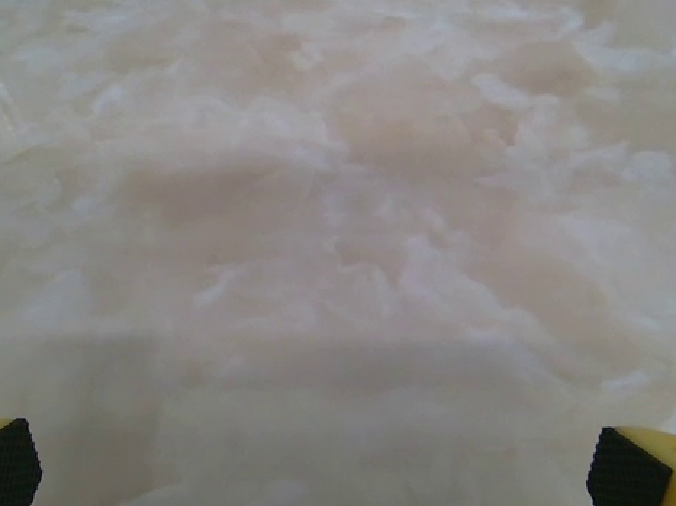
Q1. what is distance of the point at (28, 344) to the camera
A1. Depth: 16 centimetres.

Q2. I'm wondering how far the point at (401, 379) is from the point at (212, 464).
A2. Roughly 5 centimetres.

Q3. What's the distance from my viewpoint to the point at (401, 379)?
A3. That's 16 centimetres.

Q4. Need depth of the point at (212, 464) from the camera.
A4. Roughly 14 centimetres from the viewpoint.

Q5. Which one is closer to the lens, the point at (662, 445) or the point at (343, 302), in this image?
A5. The point at (662, 445) is nearer the lens.

